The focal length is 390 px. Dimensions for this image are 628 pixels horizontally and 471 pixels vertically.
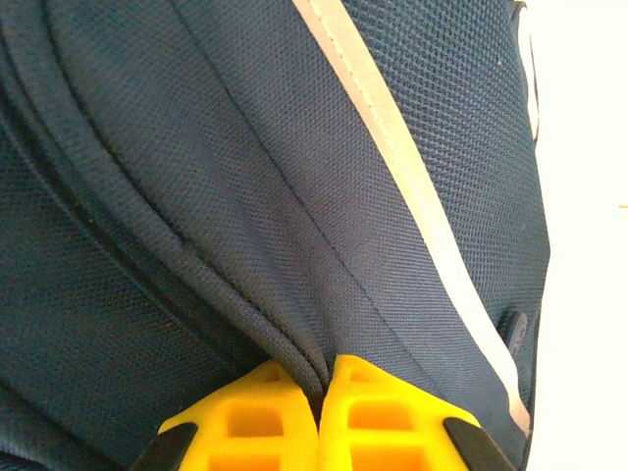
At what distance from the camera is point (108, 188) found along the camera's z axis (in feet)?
0.205

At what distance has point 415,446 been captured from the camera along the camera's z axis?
2.28 inches

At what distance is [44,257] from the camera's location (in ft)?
0.220

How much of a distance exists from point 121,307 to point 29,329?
1.5 cm

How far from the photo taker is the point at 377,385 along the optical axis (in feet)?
0.248

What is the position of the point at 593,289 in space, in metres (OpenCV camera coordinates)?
(0.482, 0.095, 0.660)

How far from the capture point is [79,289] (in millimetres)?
70

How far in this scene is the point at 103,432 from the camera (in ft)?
0.254

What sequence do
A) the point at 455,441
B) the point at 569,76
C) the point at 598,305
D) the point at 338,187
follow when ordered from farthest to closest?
1. the point at 598,305
2. the point at 569,76
3. the point at 338,187
4. the point at 455,441

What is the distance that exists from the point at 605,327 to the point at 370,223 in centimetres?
81.3

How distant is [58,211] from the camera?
0.215 feet

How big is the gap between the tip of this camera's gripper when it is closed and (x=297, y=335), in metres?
0.020

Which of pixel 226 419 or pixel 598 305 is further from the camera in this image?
pixel 598 305

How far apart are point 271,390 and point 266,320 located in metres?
0.013

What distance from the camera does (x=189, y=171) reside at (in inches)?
2.66

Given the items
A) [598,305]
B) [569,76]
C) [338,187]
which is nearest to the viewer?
[338,187]

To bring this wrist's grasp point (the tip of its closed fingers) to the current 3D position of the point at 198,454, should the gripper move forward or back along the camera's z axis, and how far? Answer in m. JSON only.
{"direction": "back", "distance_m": 0.039}

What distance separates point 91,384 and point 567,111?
596 millimetres

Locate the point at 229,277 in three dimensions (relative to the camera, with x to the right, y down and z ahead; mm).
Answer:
(-16, 8, 72)

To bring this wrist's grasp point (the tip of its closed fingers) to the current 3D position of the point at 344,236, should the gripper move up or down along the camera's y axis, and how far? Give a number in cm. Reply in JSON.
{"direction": "up", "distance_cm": 3.4}

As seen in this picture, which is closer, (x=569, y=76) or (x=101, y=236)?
(x=101, y=236)

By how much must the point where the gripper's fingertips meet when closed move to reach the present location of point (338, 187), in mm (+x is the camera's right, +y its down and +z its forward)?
(4, -46, 1)

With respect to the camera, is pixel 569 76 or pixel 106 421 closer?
pixel 106 421

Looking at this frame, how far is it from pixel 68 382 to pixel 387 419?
6.1 cm

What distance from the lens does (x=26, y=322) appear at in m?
0.068

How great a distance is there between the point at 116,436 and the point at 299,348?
0.042 meters

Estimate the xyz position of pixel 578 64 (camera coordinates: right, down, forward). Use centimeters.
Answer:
(33.3, -21.5, 48.1)
